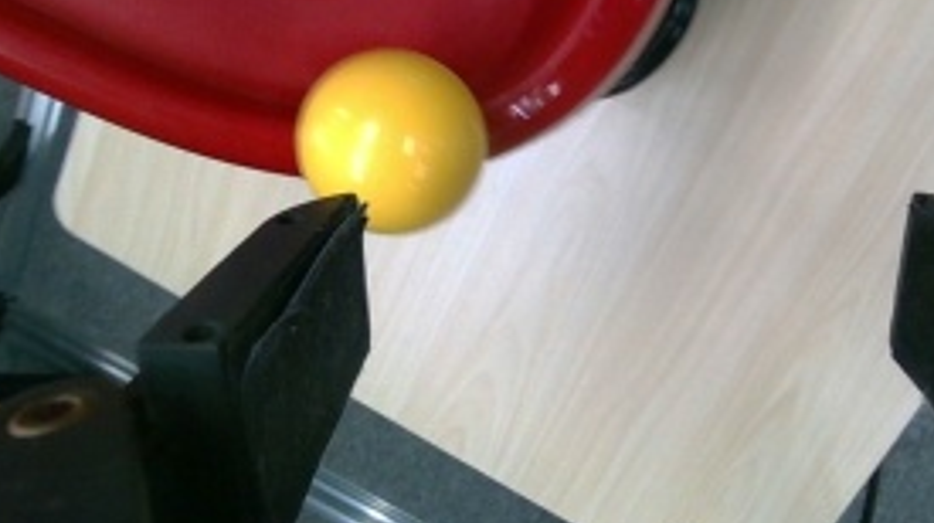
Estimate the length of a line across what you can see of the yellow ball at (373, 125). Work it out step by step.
Actual size ≈ 3.1 cm
Edge pixels: (312, 85), (471, 190)
Size in the image = √((471 − 312)² + (190 − 85)²) = 191 px
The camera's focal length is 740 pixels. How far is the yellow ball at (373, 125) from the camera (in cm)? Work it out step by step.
Depth = focal length × actual size ÷ size in the image = 740 × 3.1 ÷ 191 = 12.0 cm
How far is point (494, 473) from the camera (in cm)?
51.8
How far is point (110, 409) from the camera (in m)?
0.063
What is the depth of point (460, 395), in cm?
51.1
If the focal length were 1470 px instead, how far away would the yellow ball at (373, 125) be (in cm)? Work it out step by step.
Depth = focal length × actual size ÷ size in the image = 1470 × 3.1 ÷ 191 = 23.9 cm
